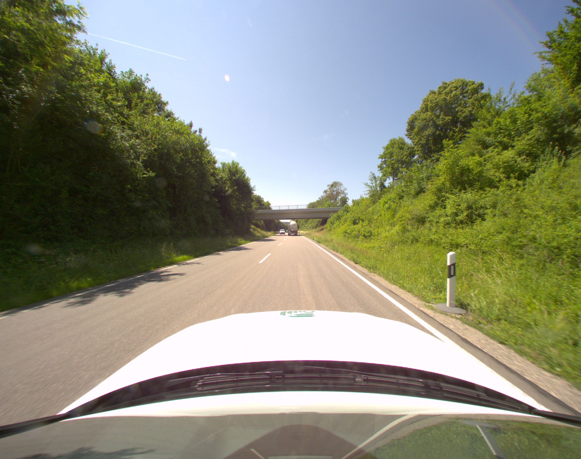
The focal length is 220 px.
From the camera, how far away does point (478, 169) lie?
462 inches

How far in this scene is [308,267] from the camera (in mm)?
8942

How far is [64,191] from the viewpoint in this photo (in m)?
9.90

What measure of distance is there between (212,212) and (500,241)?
86.5ft

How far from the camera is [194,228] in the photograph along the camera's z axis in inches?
837

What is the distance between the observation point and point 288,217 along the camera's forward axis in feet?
202

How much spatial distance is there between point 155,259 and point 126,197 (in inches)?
196

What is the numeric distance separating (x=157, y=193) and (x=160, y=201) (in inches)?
50.2

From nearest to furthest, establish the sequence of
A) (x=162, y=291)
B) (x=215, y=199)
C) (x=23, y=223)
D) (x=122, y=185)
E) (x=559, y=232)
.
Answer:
(x=162, y=291), (x=559, y=232), (x=23, y=223), (x=122, y=185), (x=215, y=199)

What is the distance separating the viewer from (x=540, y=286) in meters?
5.18

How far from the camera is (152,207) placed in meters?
15.0

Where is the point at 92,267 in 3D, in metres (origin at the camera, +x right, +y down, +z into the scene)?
(-7.22, 1.40, 7.77)

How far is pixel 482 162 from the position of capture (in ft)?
46.3

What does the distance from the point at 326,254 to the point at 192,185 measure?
1468 cm

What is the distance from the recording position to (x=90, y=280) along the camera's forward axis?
6.87 meters

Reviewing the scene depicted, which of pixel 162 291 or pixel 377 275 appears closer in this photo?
pixel 162 291

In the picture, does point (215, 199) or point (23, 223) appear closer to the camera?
point (23, 223)

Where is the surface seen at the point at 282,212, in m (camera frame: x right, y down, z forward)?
(-3.57, -4.40, 61.81)

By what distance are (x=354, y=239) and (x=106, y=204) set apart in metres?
22.9

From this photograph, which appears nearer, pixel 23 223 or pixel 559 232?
pixel 559 232

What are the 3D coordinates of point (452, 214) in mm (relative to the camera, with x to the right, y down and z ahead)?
(8362, -707, 11507)

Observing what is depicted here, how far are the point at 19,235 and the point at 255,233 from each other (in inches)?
2025

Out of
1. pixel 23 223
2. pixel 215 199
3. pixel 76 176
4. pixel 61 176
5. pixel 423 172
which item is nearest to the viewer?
pixel 23 223
